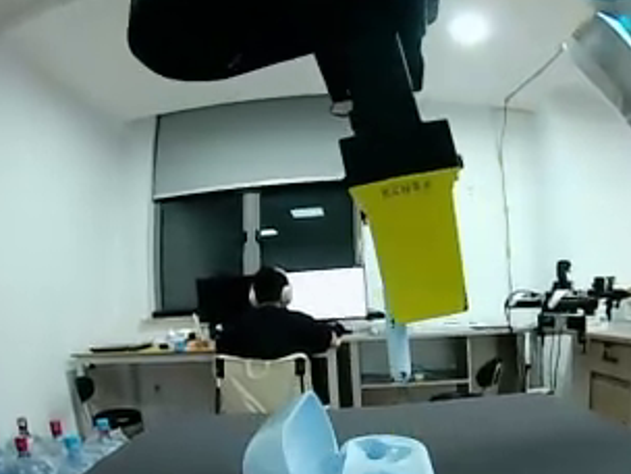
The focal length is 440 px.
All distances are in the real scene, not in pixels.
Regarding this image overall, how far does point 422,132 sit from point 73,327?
281.5 cm

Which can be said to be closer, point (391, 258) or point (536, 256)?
point (391, 258)

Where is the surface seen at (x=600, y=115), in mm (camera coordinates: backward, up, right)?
(-2696, 1035, 2045)

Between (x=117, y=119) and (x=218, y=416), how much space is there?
3.10m

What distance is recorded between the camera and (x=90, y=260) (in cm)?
267.7

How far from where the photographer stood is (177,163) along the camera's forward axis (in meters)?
3.20

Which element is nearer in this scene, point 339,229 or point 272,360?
point 272,360

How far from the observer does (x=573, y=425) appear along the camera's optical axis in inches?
17.88

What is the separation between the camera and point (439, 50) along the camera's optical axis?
2.50m

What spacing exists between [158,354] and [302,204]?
57.00 inches

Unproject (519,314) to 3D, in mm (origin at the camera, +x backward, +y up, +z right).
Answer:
(-2383, -435, 1219)

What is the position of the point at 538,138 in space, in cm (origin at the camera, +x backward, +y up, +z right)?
(-287.8, 79.9, 158.5)

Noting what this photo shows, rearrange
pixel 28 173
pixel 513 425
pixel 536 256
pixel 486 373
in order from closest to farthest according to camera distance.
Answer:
pixel 513 425, pixel 486 373, pixel 28 173, pixel 536 256

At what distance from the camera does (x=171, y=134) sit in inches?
127.66

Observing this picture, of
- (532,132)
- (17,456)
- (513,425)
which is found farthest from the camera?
(532,132)

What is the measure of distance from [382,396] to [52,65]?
114.88 inches

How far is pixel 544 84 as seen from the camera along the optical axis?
269.4 centimetres

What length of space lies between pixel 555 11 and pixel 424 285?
2565mm

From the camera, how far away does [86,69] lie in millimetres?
2382

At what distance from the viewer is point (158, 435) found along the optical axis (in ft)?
1.84

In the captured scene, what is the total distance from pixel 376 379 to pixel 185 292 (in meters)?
1.53

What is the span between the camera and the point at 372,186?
0.10 m

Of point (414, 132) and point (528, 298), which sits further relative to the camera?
point (528, 298)
